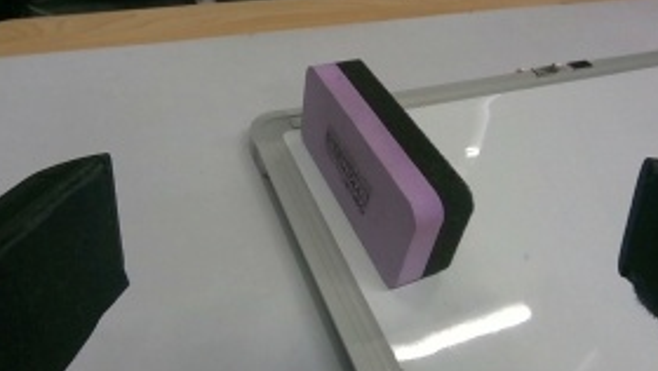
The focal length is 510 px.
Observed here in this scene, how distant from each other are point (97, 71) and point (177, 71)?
0.052 m

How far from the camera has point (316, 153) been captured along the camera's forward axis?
269 millimetres

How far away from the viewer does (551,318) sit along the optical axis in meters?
0.221

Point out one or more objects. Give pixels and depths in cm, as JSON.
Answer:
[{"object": "eraser", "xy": [384, 177], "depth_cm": 20.4}]

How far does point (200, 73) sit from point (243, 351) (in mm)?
201

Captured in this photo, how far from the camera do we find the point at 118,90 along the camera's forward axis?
1.045 feet

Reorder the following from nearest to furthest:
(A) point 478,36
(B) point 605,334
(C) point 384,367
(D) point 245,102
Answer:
(C) point 384,367 → (B) point 605,334 → (D) point 245,102 → (A) point 478,36

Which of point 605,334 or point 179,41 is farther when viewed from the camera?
point 179,41

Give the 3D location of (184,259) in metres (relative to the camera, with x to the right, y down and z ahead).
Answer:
(-0.066, 0.034, 0.234)

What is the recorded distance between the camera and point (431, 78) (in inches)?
14.13

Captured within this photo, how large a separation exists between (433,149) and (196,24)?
0.291m

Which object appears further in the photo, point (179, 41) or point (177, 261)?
point (179, 41)

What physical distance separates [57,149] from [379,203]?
0.184m

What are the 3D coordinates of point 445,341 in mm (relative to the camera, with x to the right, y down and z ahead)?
(47, 62, 209)

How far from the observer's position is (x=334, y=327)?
8.14 inches

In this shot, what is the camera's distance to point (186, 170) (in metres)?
0.274

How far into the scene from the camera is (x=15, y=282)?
0.208 feet

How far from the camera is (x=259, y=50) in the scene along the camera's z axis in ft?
1.205
